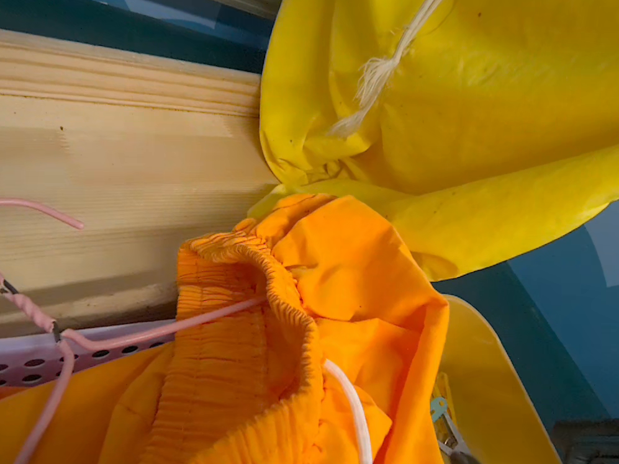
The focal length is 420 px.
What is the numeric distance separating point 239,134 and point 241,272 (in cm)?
24.6

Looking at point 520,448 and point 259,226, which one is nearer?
point 259,226

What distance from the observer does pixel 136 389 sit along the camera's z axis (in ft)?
0.564

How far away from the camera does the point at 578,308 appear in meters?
0.648

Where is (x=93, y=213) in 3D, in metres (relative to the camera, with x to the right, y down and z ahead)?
(-0.164, -0.012, 0.300)

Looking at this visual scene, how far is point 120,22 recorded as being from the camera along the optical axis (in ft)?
1.445

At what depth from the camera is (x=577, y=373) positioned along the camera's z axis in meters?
0.615

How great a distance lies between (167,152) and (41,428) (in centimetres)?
26.6

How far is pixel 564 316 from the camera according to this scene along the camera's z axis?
0.661 m

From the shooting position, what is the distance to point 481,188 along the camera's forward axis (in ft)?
0.932

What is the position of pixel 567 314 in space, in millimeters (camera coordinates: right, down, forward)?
(380, 115, 658)

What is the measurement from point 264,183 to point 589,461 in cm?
33.0

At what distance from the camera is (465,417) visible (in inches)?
16.50

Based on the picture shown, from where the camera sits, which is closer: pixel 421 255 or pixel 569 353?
pixel 421 255

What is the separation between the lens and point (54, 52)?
12.21 inches

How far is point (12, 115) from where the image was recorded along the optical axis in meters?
0.301

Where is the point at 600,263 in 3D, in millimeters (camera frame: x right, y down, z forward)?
(406, 42, 628)

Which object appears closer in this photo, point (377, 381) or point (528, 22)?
point (377, 381)

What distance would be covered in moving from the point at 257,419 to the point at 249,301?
82 mm

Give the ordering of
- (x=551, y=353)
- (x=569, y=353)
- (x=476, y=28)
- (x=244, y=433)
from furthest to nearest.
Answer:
(x=569, y=353), (x=551, y=353), (x=476, y=28), (x=244, y=433)

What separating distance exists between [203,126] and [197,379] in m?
0.298

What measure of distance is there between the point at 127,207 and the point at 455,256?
24.8 centimetres

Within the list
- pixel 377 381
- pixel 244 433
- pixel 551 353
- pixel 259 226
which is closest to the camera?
pixel 244 433
